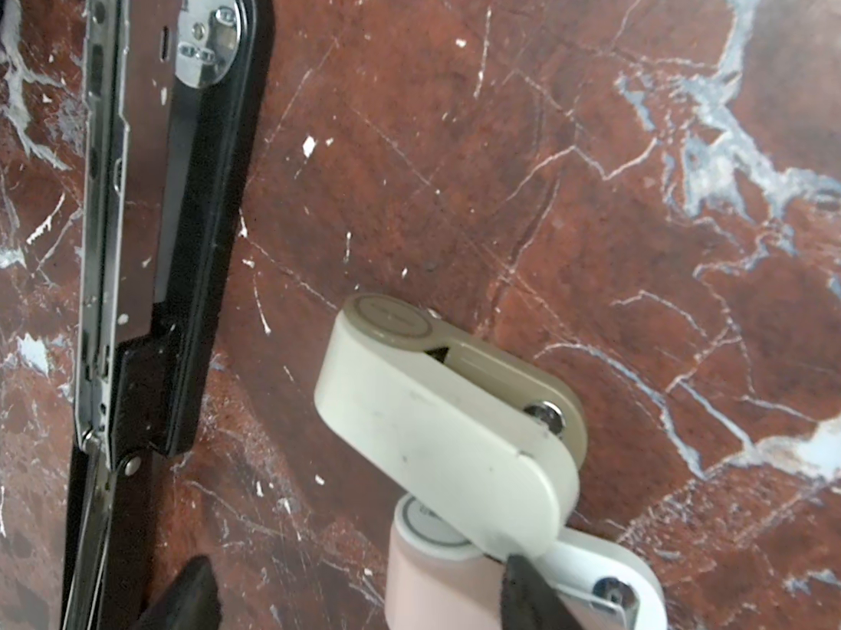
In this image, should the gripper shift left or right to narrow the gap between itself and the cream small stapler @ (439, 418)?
right
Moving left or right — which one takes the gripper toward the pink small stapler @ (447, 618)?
right
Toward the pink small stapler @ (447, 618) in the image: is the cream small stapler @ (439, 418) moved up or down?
down
